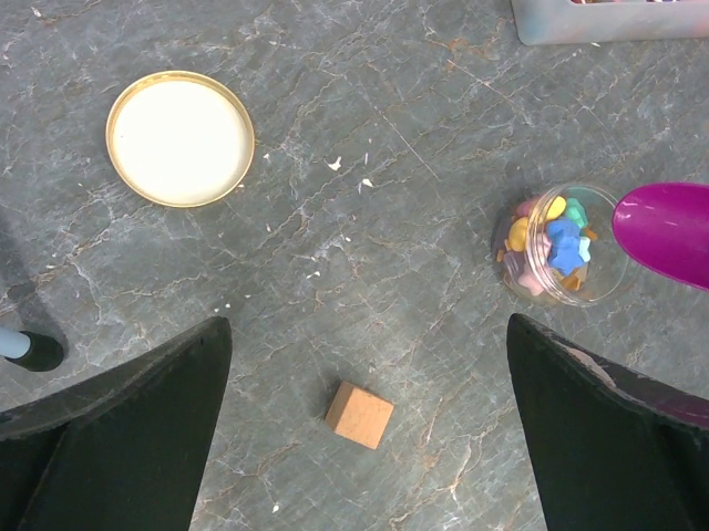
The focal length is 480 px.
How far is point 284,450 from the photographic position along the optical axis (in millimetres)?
308

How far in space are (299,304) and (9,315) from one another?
0.540ft

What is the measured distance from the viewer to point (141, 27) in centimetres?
30.5

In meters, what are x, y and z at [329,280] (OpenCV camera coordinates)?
(-0.017, 0.010, 0.323)

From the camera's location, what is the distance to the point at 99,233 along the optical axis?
291 mm

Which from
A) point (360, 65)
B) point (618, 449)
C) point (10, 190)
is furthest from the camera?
point (360, 65)

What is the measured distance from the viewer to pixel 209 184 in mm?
306

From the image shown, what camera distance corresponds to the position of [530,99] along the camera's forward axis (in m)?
0.373

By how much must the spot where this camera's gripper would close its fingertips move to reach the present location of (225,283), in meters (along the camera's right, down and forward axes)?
(-0.085, -0.007, 0.157)

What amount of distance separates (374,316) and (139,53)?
0.742 ft

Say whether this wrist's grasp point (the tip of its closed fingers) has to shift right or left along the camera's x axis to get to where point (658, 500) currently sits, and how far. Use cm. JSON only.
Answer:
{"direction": "right", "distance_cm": 4.1}

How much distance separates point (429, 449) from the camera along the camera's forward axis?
0.332m

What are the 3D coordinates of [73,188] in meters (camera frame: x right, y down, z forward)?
(-0.167, -0.046, 0.289)

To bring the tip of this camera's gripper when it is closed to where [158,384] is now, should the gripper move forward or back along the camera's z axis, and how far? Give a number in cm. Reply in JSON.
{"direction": "back", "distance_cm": 5.0}

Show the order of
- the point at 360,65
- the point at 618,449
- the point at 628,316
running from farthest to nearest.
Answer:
the point at 628,316 → the point at 360,65 → the point at 618,449

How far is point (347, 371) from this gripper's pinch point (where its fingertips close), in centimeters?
18.0

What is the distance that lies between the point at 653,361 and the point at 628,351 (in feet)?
0.087

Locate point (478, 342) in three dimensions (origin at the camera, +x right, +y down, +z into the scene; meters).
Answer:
(0.090, 0.056, 0.347)

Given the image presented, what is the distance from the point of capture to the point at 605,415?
0.277 feet

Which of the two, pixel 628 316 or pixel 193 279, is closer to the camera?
pixel 193 279

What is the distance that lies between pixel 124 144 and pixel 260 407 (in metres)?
0.183

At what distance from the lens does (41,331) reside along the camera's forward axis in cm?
28.0

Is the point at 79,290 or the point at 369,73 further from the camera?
the point at 369,73

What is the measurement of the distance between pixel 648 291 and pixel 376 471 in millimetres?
268

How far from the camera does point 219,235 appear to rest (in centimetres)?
30.8

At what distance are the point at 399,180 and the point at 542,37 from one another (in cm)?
16.5

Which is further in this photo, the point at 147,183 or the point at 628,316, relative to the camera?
the point at 628,316
